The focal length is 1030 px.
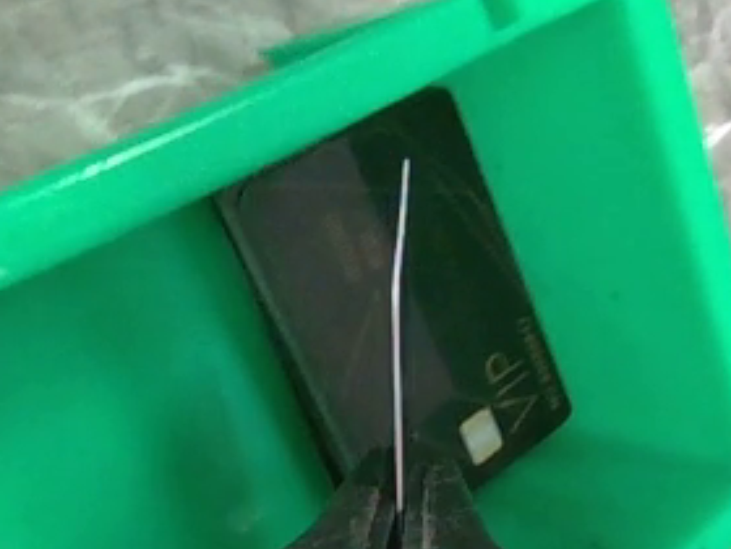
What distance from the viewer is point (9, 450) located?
20.4cm

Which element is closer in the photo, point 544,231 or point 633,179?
point 633,179

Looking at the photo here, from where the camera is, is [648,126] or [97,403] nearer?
[648,126]

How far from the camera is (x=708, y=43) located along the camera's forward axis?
0.970ft

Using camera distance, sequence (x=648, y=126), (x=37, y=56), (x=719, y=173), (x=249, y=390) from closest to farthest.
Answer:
(x=648, y=126) < (x=37, y=56) < (x=249, y=390) < (x=719, y=173)

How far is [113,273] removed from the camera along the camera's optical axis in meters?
0.212

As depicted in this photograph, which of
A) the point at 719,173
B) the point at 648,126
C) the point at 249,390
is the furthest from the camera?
the point at 719,173

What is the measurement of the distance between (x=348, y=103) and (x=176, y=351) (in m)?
0.089

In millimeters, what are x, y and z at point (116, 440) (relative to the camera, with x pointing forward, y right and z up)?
(214, -51, -34)

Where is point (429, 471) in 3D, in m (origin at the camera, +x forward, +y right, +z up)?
(0.130, 0.008, -0.025)

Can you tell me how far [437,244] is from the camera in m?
0.225

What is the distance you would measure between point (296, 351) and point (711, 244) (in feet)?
0.281

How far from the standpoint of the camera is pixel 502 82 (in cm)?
20.7

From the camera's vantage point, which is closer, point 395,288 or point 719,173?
point 395,288

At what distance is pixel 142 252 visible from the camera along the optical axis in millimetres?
215

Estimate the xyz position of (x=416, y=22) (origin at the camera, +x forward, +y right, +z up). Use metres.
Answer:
(0.154, 0.008, 0.037)

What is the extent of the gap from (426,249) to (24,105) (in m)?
0.085

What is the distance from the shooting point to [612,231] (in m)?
0.202

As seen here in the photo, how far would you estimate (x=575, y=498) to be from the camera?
8.78 inches

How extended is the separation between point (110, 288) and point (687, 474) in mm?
126

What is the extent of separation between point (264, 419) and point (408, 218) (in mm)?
55

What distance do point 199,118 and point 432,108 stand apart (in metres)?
0.092

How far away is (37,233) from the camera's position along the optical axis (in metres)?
0.129
